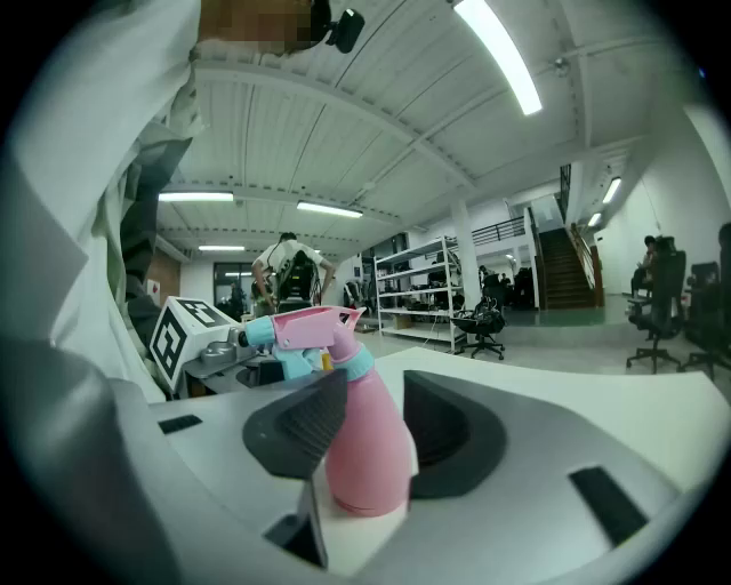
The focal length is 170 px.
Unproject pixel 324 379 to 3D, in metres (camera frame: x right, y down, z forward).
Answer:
(-0.026, 0.054, 0.093)

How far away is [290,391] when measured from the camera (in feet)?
0.240

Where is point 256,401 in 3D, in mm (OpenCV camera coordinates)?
(-49, 50, 59)

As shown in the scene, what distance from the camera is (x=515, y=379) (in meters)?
0.286

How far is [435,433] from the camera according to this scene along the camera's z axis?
0.067 metres

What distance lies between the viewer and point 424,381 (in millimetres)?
84

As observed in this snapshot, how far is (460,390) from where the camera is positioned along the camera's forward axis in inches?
2.70

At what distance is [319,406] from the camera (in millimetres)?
81

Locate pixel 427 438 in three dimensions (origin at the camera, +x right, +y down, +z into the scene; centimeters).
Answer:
(3.1, 8.1, 7.3)

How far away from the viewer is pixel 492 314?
201.4cm

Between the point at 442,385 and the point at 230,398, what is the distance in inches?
3.95

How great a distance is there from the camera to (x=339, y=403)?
0.099 m

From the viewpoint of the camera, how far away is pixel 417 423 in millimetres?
83
